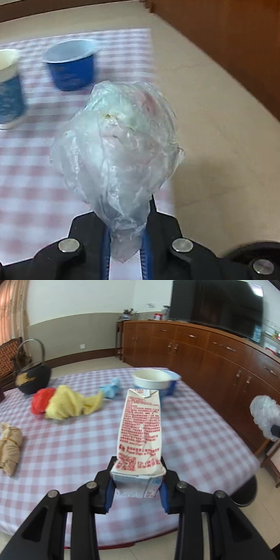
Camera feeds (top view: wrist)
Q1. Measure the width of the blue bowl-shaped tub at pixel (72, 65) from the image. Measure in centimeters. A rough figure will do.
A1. 7 cm.

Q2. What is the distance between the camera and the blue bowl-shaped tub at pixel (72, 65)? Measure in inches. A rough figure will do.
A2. 14 in.

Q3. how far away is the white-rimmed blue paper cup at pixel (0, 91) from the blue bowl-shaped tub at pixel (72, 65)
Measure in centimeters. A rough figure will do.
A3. 10 cm.

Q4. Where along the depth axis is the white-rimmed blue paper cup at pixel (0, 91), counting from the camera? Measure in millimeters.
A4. 281 mm.

